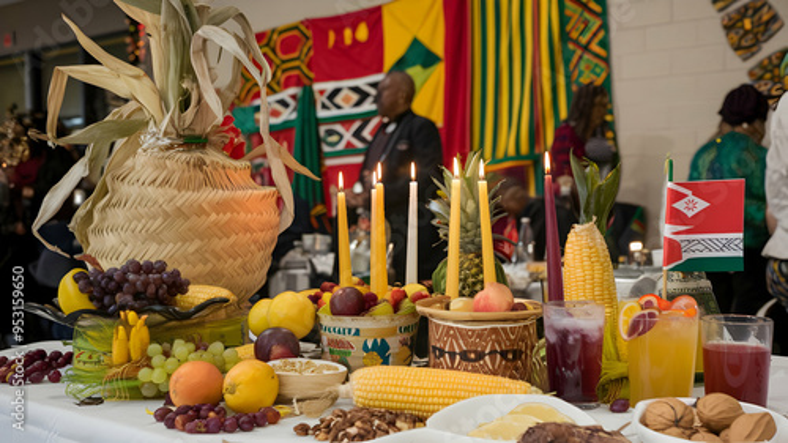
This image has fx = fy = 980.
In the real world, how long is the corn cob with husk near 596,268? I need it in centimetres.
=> approx. 27.4 centimeters
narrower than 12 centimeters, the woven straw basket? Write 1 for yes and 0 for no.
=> 0
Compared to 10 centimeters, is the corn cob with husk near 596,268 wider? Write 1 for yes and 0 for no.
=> 0
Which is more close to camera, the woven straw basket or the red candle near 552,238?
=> the red candle
